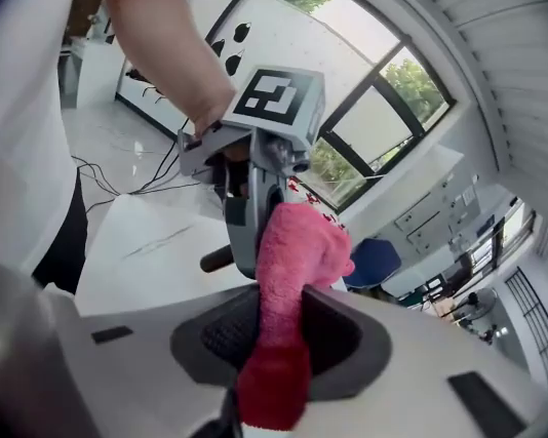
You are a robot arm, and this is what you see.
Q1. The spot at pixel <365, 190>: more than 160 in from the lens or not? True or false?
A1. False

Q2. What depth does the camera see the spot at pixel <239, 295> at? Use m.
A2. 0.084 m

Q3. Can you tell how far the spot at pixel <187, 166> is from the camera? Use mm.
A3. 145 mm

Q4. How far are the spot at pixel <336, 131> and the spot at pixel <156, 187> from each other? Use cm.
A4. 193.8 cm

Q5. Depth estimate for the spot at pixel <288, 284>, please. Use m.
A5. 0.095 m

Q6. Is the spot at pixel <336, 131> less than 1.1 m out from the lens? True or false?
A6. False

